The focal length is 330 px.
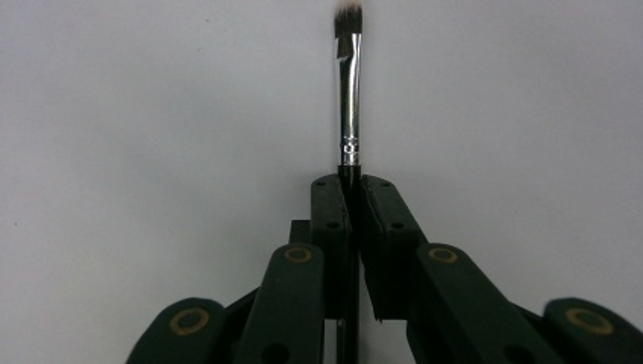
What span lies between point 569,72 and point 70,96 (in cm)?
16.6

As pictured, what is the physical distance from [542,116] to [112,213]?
14.8cm

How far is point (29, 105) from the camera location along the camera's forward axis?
0.359 feet

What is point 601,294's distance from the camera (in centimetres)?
11.3

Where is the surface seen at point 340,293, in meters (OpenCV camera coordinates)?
(0.004, 0.026, 0.075)

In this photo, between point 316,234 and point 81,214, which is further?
point 81,214

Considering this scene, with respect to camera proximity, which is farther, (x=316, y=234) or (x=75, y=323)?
(x=75, y=323)

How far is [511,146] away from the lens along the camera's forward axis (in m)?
0.11

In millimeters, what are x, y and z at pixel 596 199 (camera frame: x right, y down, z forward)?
(93, 6, 111)

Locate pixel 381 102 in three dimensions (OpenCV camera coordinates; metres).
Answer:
(0.020, -0.026, 0.109)

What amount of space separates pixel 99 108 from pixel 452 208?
0.404 feet

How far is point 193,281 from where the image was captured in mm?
113

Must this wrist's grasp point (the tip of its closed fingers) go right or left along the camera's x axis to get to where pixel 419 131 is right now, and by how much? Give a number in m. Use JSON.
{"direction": "right", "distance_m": 0.024}

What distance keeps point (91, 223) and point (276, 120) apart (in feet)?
0.24

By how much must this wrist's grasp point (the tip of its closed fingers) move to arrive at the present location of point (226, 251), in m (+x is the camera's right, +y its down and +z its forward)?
(-0.041, 0.017, 0.000)

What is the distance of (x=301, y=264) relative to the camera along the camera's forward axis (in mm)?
65

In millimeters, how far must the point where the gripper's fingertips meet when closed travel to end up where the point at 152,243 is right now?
68

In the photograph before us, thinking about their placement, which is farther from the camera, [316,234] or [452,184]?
[452,184]

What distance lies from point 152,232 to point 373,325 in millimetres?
79

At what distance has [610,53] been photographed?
10.7 centimetres

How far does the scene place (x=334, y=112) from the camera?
109 mm

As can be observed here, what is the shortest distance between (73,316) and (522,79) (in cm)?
17.3

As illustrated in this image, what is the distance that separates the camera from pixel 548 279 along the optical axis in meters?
0.11

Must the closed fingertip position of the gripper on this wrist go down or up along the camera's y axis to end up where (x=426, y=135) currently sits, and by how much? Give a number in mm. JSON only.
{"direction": "up", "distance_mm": 22}

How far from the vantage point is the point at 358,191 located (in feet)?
0.32
